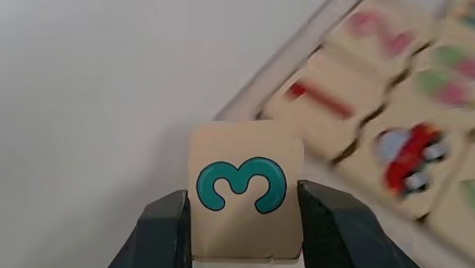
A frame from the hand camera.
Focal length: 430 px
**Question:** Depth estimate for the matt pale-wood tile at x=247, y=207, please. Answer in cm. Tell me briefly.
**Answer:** The matt pale-wood tile at x=247, y=207 appears at a camera distance of 9.6 cm.

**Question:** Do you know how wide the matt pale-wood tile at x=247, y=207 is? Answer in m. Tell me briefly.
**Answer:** The width across the matt pale-wood tile at x=247, y=207 works out to 0.024 m.

